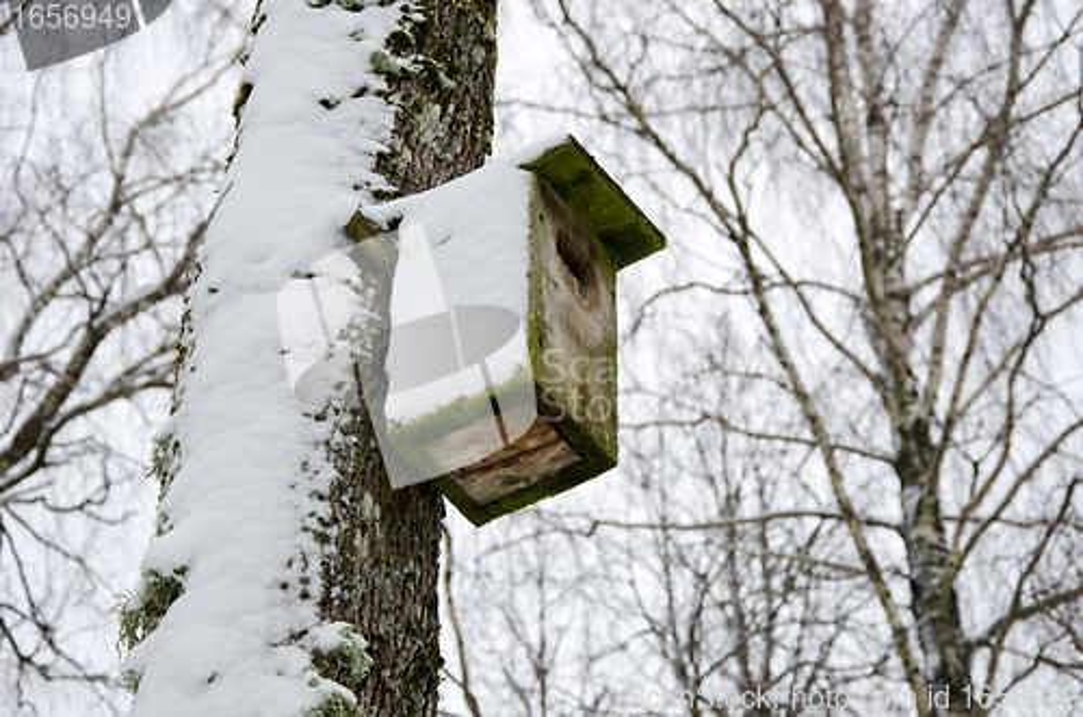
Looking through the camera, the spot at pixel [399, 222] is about 1.37 meters away.
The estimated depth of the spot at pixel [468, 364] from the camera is 1.34 meters.
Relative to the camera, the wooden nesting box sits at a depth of 1.35 meters.
